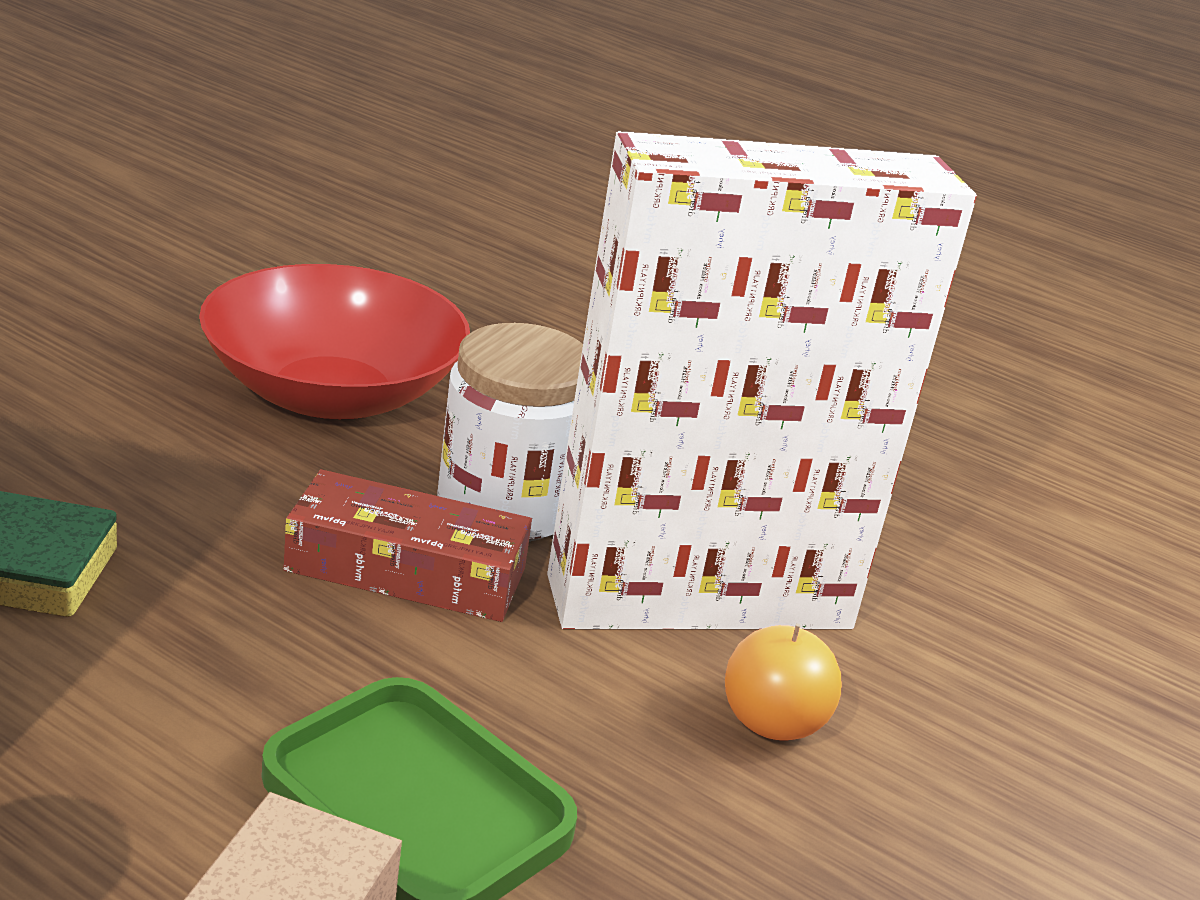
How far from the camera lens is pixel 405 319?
113.0cm

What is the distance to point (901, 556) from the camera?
100.8 cm

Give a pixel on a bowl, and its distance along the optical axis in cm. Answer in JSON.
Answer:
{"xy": [333, 337], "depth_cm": 113.0}

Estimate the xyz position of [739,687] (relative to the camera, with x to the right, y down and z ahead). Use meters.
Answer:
(0.073, 0.124, 0.814)

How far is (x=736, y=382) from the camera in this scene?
0.823 meters

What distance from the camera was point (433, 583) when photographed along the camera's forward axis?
2.897ft

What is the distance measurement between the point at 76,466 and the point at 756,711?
1.470 feet

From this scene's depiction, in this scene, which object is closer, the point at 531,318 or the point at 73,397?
the point at 73,397

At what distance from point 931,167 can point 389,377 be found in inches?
17.42

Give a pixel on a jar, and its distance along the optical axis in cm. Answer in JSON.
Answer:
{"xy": [510, 421], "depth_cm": 90.8}

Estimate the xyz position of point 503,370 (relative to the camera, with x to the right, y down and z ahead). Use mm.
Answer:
(-56, -46, 911)

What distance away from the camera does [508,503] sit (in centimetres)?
93.6

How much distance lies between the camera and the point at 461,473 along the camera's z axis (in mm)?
940

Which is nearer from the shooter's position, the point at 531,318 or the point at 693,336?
the point at 693,336

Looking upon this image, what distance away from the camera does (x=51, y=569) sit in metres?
0.828

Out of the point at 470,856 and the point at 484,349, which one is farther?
the point at 484,349

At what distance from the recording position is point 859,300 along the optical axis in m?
0.811

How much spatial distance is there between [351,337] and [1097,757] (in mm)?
585

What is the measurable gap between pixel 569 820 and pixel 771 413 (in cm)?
24.3
